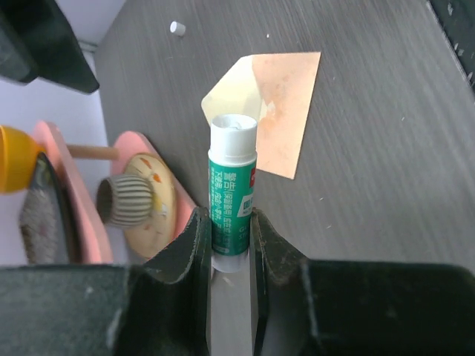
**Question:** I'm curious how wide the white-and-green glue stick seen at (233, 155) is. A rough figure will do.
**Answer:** 18 mm, roughly.

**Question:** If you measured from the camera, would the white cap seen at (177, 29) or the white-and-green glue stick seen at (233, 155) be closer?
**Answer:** the white-and-green glue stick

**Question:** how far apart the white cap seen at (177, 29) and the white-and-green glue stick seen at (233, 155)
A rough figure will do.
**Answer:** Around 514 mm, point to point.

